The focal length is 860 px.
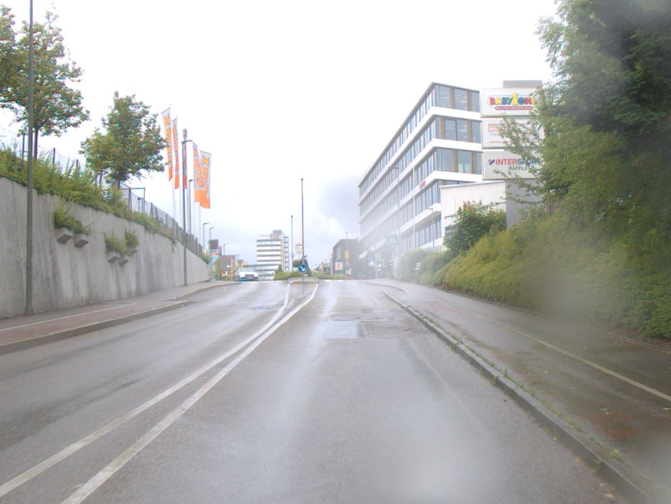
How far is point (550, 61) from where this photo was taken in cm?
1732

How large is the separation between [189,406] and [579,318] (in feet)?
33.0

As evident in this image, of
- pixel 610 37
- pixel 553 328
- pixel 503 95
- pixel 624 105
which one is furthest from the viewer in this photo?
pixel 503 95

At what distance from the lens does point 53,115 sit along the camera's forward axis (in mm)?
29959

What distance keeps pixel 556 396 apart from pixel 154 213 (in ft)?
123

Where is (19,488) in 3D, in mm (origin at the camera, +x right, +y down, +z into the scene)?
(-2300, 1644, 6389)

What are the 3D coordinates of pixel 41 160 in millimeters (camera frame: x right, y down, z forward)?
(-8695, -2584, 25950)

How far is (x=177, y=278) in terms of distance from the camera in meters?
47.0

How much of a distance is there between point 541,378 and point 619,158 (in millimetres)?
6889

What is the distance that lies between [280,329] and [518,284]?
820cm

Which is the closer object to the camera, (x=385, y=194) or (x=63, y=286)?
(x=63, y=286)

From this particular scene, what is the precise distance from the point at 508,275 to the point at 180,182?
36884 mm

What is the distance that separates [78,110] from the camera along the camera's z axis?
30367mm

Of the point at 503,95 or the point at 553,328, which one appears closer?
the point at 553,328

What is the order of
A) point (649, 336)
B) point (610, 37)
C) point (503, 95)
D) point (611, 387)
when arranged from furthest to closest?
point (503, 95) → point (649, 336) → point (610, 37) → point (611, 387)

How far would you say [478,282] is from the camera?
102 ft

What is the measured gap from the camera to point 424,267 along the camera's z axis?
173 ft

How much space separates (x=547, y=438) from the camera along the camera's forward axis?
24.1ft

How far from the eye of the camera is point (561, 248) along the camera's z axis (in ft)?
77.2

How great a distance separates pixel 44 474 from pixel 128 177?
36810 millimetres

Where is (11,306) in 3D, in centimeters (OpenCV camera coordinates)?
(-796, 128, 2158)

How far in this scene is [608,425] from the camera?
7123 mm

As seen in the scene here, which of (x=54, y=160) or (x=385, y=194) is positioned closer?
(x=54, y=160)
